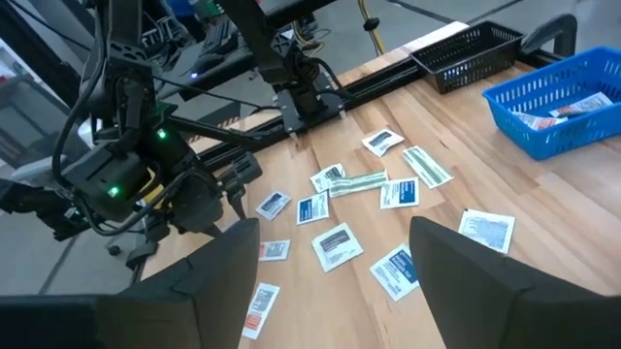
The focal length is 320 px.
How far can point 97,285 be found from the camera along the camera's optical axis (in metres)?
1.95

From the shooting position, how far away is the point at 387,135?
52.2cm

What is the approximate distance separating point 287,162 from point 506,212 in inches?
13.99

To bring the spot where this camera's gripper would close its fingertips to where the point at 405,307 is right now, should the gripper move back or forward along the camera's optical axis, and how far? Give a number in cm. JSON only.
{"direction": "forward", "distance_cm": 20.2}

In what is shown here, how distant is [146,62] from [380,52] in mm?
1022

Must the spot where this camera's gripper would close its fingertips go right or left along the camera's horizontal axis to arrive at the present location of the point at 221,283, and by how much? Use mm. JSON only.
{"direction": "left", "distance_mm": 29}

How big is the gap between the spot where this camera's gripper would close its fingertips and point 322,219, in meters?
0.34

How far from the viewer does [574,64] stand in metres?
0.40

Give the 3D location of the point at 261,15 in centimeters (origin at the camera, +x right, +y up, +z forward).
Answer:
(-7.4, 25.8, 50.3)

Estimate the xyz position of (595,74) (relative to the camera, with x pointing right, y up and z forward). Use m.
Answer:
(0.374, 0.133, 0.405)

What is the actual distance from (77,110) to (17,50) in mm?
281

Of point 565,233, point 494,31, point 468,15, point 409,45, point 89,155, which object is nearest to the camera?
point 565,233

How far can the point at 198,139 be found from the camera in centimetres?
78.7

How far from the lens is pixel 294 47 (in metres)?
0.55

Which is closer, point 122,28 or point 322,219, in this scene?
point 122,28

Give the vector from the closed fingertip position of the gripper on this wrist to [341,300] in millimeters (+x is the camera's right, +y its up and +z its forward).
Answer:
(26, -117, 235)

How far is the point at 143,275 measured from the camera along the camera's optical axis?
1.660ft

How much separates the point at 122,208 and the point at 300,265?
0.21 m

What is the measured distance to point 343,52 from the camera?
314.8cm

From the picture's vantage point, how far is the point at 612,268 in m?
0.27

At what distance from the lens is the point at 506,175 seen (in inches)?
14.89

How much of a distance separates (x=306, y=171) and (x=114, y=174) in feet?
0.96

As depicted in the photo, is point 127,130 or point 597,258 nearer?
point 597,258

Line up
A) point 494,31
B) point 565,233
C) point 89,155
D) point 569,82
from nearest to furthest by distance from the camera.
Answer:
point 565,233
point 89,155
point 569,82
point 494,31

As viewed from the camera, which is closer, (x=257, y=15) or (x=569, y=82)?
(x=569, y=82)

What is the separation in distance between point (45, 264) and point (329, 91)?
285.2 cm

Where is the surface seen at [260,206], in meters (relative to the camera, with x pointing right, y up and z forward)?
(-0.078, -0.050, 0.518)
